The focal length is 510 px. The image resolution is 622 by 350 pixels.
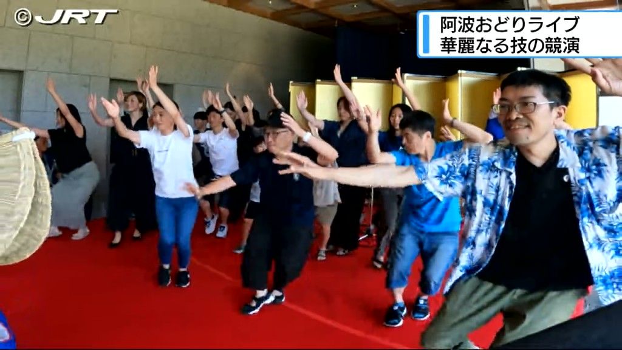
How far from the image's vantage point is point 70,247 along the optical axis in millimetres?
3971

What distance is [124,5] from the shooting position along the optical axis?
5.38 m

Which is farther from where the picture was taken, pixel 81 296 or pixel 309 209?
pixel 309 209

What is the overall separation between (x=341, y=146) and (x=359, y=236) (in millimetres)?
1113

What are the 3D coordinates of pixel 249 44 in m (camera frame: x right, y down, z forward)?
(-0.83, -1.76, 6.82)

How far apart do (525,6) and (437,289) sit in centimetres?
328

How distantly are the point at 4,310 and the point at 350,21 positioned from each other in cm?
604

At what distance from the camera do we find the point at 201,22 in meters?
6.18

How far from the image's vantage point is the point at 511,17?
2.08m

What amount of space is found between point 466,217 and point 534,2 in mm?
3730

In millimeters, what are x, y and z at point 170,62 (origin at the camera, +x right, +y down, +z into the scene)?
(-1622, -1306, 5859)

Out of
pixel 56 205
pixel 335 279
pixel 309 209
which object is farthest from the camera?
pixel 56 205

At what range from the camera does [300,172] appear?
1.30m

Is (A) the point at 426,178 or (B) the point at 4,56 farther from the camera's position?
(B) the point at 4,56

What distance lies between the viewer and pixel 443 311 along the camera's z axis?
1.32 meters

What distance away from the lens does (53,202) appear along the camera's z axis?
409 centimetres

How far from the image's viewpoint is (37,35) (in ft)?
15.8

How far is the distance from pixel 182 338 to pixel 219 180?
1829 millimetres

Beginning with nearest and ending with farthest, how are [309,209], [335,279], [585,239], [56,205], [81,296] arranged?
1. [585,239]
2. [81,296]
3. [309,209]
4. [335,279]
5. [56,205]

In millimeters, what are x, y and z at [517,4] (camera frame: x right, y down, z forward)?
(2422, -1995, 5922)

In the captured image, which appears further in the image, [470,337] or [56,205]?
[56,205]

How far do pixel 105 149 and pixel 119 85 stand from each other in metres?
0.72

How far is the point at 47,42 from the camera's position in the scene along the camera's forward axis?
4.87 meters
